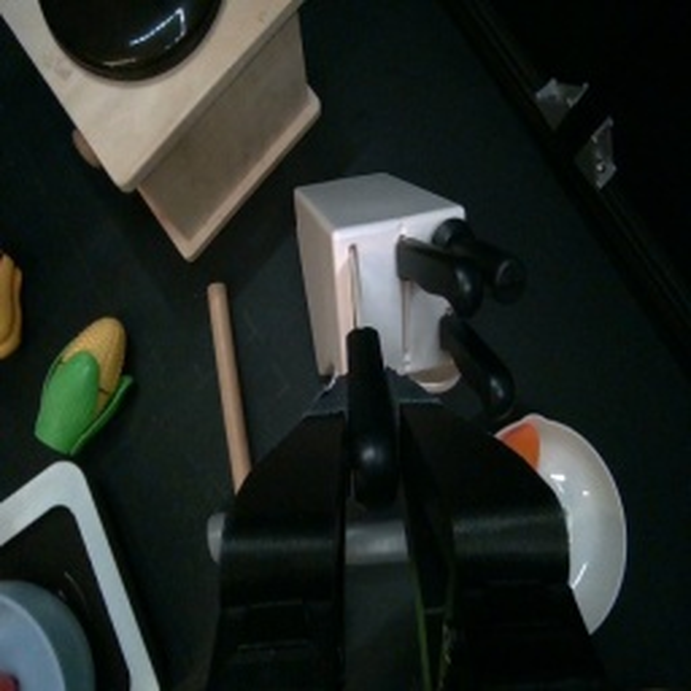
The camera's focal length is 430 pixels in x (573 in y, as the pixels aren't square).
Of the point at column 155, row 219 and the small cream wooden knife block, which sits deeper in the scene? The point at column 155, row 219.
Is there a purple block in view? No.
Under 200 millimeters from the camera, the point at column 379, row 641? No.
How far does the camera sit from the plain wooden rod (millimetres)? 318 millimeters.
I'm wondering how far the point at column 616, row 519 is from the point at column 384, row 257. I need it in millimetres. 229 millimeters.
